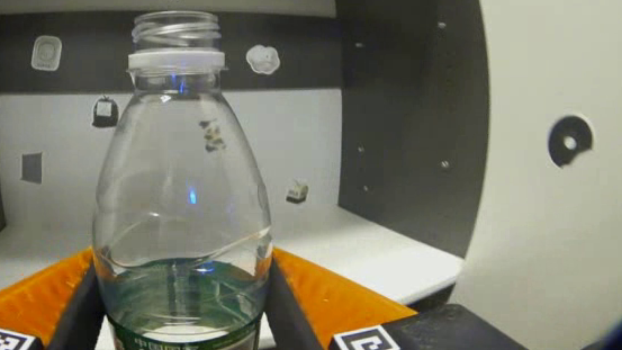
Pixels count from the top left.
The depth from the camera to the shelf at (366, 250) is 16.8 in.
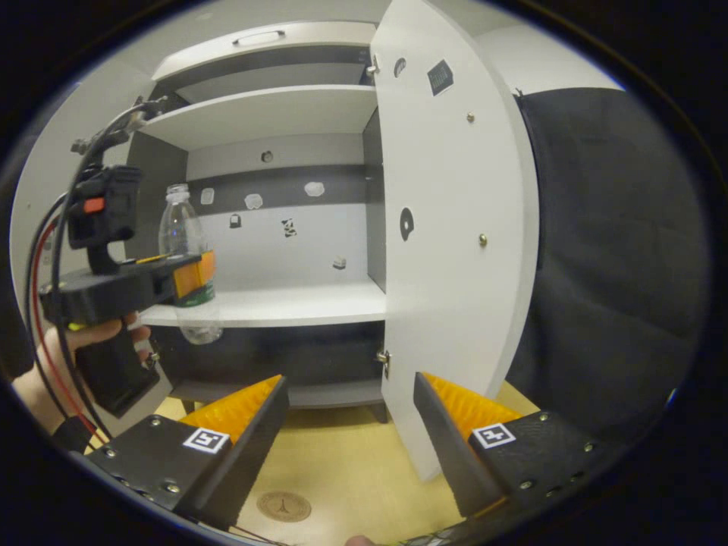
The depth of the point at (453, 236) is 7.1 in.
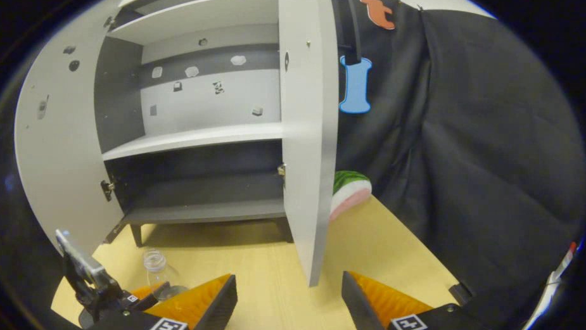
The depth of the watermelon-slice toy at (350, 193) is 20.6 in.
